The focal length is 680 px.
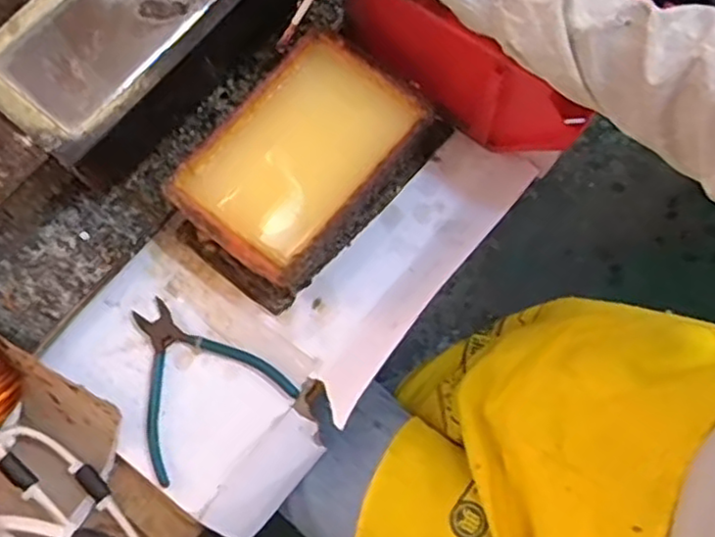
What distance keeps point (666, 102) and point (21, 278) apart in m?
0.526

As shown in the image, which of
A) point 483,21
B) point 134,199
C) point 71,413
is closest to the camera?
point 483,21

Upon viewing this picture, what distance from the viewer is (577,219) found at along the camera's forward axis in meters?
1.359

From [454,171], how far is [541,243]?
0.810 metres

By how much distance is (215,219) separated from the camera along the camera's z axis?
20.98 inches

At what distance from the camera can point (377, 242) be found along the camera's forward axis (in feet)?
1.948

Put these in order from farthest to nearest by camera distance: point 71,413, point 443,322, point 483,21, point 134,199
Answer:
point 443,322 → point 134,199 → point 71,413 → point 483,21

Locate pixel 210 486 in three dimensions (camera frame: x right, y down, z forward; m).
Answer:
(-0.117, 0.173, 0.536)

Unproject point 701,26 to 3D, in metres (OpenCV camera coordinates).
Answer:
(0.217, -0.152, 0.426)

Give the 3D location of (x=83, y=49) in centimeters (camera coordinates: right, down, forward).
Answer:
(-22.7, -18.1, 55.9)

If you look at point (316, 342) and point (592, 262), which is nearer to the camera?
point (316, 342)

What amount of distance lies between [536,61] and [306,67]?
196mm

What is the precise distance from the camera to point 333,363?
55.5 centimetres

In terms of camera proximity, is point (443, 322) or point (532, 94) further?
point (443, 322)

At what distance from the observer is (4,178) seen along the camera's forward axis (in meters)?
0.538

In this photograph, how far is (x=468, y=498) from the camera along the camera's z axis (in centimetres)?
52.9

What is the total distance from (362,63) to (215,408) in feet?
1.024

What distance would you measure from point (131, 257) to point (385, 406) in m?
0.262

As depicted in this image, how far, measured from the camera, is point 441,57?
576mm

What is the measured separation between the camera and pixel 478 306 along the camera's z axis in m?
1.339

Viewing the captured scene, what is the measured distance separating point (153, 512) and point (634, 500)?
0.363 m

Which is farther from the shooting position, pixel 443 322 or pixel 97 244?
pixel 443 322

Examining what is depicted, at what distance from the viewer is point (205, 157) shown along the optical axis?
1.808 ft
